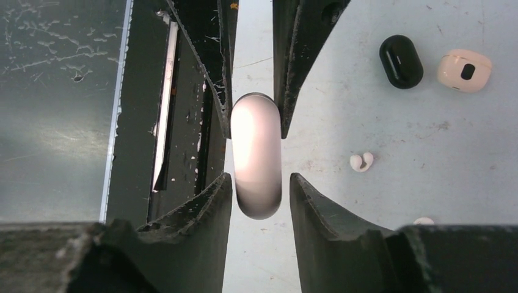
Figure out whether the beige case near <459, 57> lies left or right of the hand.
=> Right
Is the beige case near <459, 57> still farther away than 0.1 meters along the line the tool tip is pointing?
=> Yes
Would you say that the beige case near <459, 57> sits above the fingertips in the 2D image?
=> Yes
